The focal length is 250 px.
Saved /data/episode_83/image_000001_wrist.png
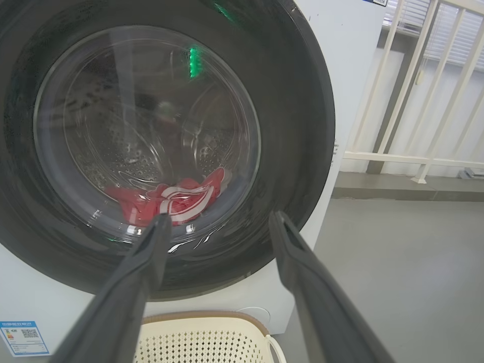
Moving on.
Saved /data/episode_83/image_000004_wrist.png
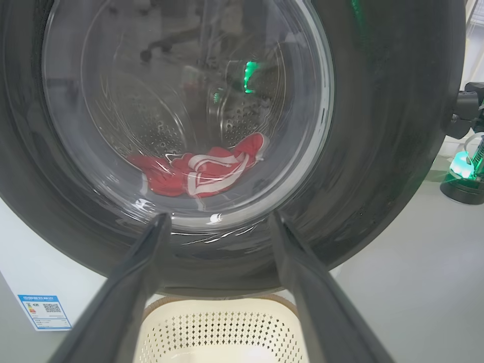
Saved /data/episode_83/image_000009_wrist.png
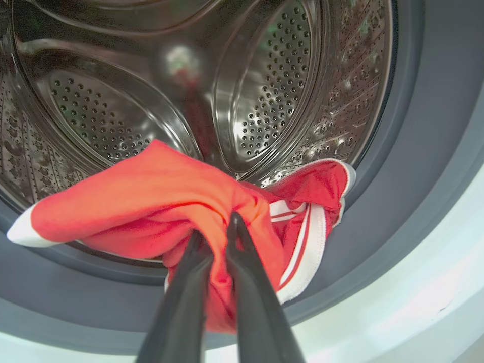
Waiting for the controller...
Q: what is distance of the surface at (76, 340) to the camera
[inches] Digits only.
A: 6.1
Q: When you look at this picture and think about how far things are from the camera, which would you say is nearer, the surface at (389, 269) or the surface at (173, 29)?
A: surface at (389, 269)
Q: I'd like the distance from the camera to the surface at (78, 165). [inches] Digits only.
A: 17.0
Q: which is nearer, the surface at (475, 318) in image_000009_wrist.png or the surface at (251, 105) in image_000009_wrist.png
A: surface at (475, 318) in image_000009_wrist.png
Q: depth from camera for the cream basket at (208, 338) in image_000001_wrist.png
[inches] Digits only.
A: 19.5
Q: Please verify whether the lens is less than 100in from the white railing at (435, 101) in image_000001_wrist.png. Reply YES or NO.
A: YES
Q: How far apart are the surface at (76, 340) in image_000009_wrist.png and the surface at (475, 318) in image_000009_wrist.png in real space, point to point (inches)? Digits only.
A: 12.7
